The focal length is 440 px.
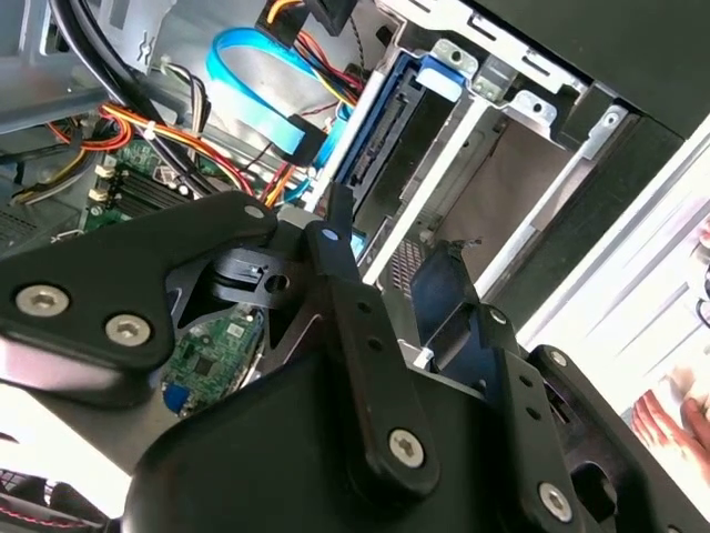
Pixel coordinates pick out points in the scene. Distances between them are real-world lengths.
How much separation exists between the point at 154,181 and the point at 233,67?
10.2 centimetres

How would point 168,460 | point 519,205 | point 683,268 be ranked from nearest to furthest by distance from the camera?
point 168,460 → point 519,205 → point 683,268

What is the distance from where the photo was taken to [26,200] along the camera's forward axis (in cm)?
32.5

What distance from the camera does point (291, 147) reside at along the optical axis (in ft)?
0.439

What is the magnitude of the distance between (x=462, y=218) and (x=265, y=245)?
0.227 m

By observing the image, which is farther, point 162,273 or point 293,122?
point 293,122

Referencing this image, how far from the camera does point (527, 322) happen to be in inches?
7.33

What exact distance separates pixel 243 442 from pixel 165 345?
19mm

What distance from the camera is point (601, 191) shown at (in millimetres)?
159

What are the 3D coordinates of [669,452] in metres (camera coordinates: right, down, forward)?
(0.417, 0.249, 0.573)

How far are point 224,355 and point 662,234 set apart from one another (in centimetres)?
38.7

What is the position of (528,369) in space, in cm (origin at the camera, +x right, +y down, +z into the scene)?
(3.9, 2.4, 9.8)

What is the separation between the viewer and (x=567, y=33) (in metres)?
0.137

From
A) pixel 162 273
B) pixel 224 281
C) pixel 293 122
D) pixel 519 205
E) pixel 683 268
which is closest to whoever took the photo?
pixel 162 273

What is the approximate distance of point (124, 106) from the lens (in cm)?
22.5

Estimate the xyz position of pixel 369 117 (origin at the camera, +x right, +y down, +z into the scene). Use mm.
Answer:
(7, -59, 178)

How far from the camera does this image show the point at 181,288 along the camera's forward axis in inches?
3.39

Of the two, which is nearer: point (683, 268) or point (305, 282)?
point (305, 282)

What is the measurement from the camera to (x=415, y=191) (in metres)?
0.184

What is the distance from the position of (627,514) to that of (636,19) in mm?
139

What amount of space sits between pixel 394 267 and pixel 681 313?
284mm

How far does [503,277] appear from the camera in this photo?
0.182m

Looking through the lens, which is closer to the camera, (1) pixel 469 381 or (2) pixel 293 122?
(1) pixel 469 381
